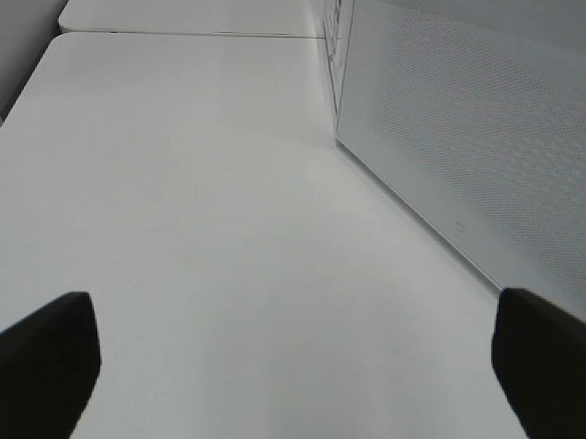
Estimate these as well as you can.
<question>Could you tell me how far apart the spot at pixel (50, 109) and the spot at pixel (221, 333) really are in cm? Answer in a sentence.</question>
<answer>It's about 35.1 cm.</answer>
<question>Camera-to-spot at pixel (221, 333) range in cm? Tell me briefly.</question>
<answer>38.3 cm from the camera.</answer>
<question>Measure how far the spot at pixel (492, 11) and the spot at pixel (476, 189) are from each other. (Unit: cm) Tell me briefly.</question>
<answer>roughly 13.1 cm</answer>
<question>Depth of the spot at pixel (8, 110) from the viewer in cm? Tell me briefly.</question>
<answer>Around 59.7 cm.</answer>
